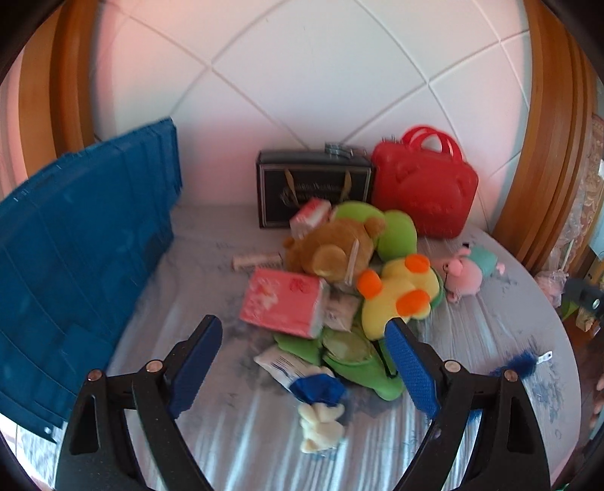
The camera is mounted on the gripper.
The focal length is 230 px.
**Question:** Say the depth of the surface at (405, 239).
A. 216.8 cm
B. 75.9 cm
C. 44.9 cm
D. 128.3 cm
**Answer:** C

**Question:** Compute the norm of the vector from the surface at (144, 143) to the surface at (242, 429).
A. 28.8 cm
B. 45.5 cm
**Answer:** B

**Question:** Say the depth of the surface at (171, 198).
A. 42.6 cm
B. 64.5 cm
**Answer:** A

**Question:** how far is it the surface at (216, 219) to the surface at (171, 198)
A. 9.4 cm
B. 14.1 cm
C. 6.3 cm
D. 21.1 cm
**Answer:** D

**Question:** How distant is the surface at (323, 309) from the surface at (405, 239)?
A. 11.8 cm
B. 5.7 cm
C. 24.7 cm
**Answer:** C

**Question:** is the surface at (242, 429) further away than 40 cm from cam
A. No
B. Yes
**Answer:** A

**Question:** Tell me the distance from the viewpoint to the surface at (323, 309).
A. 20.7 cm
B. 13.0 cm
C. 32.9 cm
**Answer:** C

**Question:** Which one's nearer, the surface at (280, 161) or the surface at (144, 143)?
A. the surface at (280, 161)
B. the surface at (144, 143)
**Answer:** B

